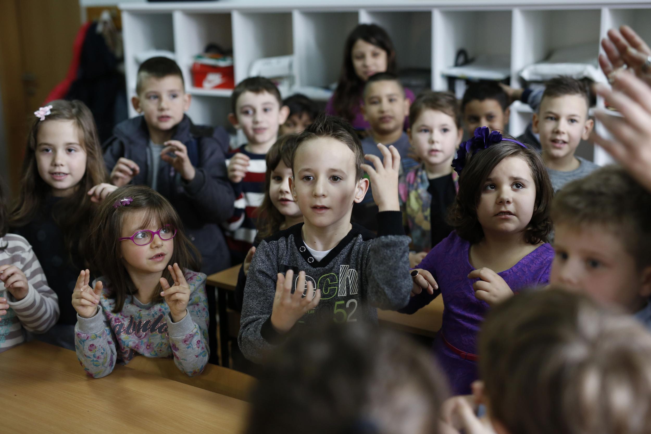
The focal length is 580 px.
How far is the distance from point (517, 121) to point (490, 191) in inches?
67.9

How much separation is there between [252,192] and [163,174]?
41 centimetres

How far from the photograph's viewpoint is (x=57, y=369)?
1.55m

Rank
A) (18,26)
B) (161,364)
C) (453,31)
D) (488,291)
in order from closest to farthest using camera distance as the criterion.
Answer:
(488,291) → (161,364) → (453,31) → (18,26)

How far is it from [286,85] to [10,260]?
231 centimetres

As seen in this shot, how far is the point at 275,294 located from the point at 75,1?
4481mm

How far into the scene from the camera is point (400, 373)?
1.93 feet

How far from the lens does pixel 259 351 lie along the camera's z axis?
1.38 m

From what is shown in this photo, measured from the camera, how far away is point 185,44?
4004 millimetres

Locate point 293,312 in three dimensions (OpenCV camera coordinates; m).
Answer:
(-0.07, 0.20, 1.25)

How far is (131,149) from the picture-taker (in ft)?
8.89

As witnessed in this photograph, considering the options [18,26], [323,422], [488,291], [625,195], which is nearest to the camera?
[323,422]

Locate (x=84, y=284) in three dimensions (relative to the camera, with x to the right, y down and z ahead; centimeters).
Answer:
(-62, 17, 150)

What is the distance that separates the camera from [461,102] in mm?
2967

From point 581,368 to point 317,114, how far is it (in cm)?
284

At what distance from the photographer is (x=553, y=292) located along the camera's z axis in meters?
0.71

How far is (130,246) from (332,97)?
2.09m

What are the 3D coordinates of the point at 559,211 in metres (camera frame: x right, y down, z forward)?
(0.41, -0.01, 1.01)

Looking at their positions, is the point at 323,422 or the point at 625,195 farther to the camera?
the point at 625,195

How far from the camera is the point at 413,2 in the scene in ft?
10.5

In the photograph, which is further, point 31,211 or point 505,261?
point 31,211

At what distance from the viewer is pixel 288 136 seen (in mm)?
2082

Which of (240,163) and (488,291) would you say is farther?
(240,163)
